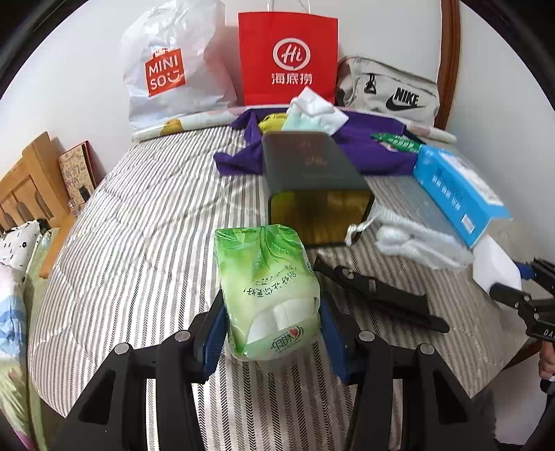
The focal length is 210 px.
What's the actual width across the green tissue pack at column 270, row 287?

4.9 cm.

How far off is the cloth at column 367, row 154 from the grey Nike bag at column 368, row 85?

33.7 cm.

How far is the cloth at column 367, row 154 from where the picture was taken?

24.7 cm.

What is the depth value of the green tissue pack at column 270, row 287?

10.2 cm.

